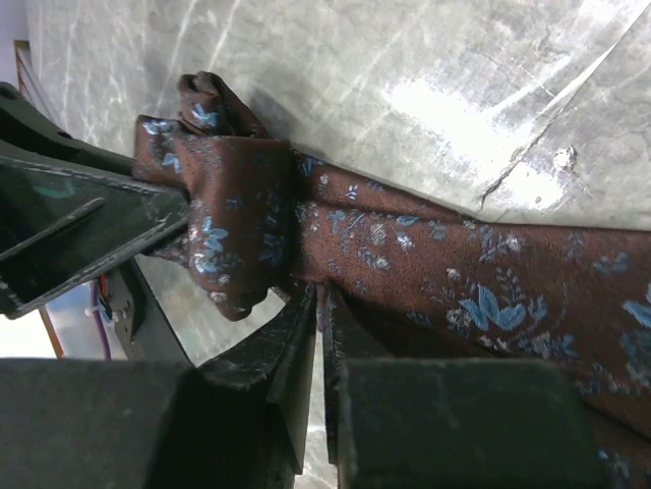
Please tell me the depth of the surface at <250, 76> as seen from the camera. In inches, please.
About 6.5 inches
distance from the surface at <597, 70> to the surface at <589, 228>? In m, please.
About 0.033 meters
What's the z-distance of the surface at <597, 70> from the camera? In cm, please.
About 8.1 centimeters
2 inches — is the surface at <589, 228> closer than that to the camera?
Nope
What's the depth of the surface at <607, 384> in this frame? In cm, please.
About 8.8 centimeters
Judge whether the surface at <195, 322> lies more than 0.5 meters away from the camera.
Nope
